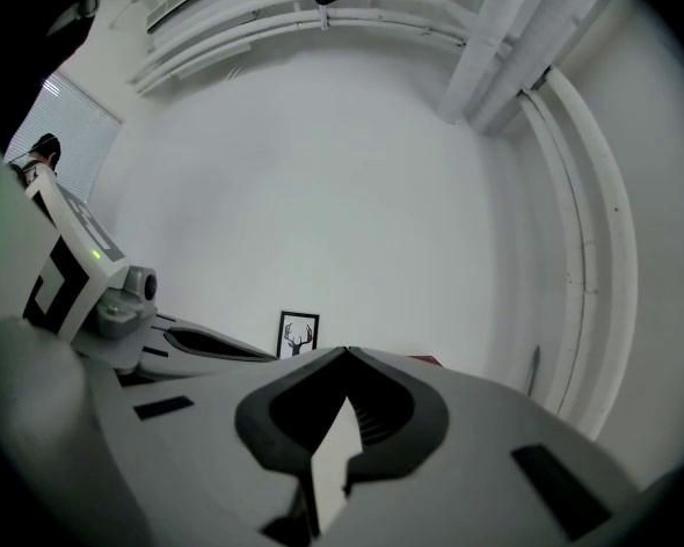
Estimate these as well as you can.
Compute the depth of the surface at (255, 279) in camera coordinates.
0.700 meters
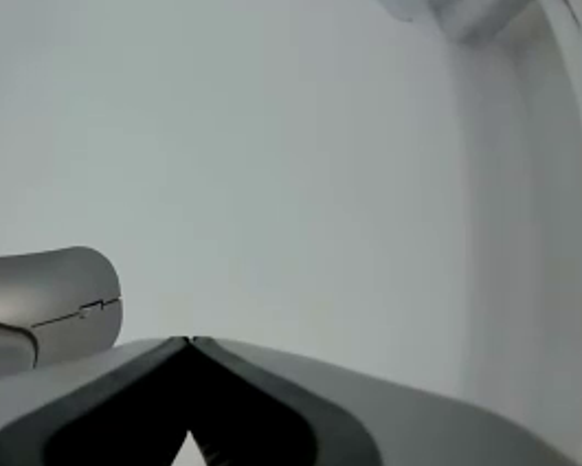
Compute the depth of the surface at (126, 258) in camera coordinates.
0.622 meters
